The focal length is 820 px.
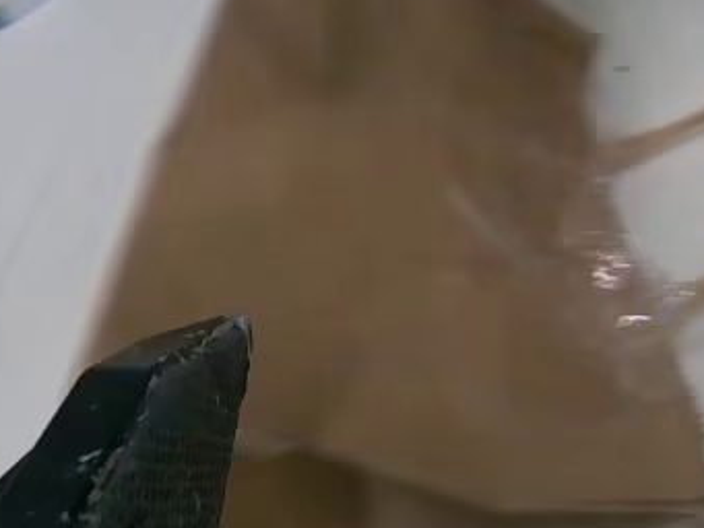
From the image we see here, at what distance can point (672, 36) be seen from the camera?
11.61 inches

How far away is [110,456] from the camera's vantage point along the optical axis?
6.9cm

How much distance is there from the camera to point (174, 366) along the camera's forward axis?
0.270 ft

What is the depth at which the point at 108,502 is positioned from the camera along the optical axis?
0.067 metres

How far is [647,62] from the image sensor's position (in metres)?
0.291

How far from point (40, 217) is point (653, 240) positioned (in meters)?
0.280

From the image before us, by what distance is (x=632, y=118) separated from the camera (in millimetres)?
273

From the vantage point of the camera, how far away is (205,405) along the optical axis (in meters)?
0.089

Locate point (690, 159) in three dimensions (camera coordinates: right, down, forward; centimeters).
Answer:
(10.9, -3.4, 25.1)

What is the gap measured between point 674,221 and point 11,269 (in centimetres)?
27.8

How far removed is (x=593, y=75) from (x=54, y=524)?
27.4cm

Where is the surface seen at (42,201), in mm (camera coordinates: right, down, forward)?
(-143, -30, 402)

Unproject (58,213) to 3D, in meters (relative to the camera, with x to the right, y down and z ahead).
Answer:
(-0.131, -0.023, 0.387)

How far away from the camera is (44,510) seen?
0.065 meters

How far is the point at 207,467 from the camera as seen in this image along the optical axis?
0.090 m
